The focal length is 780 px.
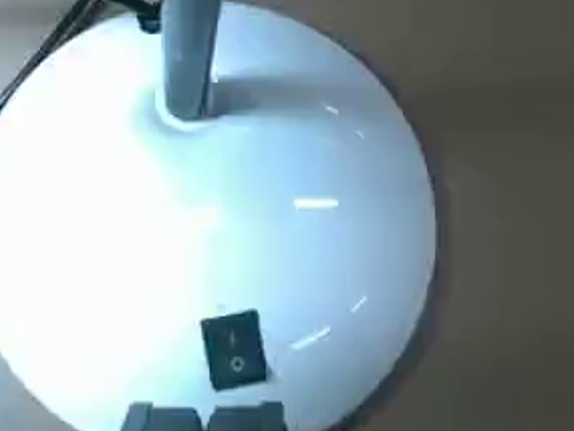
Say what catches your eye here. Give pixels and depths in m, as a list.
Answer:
- small black switch (234, 349): 0.210 m

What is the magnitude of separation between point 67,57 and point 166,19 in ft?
0.290

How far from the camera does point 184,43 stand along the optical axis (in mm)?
159

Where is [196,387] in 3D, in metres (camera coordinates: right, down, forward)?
(-0.026, 0.049, 0.223)

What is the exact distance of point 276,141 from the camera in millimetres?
230

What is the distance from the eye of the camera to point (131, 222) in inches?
8.84

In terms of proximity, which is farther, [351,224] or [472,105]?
[472,105]

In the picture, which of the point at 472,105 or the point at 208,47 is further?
the point at 472,105

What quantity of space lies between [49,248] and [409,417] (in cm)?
12.0

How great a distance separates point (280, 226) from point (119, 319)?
0.054 metres

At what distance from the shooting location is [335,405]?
230 millimetres

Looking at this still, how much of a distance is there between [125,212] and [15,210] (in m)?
0.033

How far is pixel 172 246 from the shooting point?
0.735 ft

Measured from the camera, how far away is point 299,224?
229mm

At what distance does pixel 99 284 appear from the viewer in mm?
223

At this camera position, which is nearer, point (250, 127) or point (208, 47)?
point (208, 47)

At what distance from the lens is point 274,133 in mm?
231

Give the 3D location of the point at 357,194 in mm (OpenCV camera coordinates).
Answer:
(21, -6, 234)
